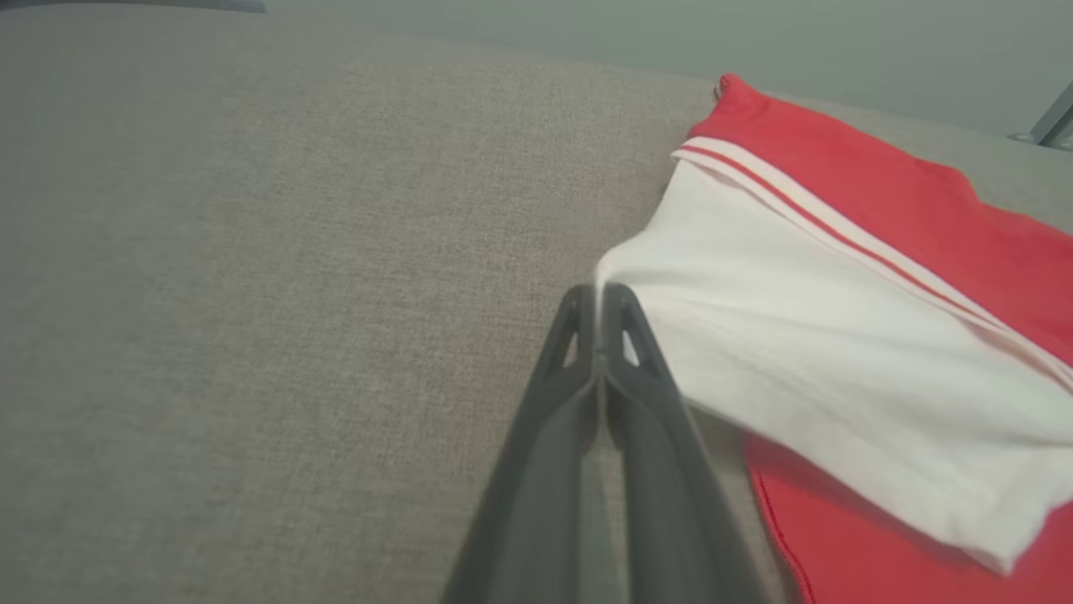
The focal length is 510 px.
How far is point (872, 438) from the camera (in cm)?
12.9
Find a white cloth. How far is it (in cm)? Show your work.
Location: (839, 366)
Endpoints: (626, 241), (1070, 499)
Apparent size = √((1070 − 626)² + (499 − 241)²) = 514 px
True size ≈ 14.0 cm
Depth = focal length × true size ÷ apparent size = 510 × 14.0 ÷ 514 = 13.9 cm
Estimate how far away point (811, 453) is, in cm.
12.9
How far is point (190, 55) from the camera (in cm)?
22.1
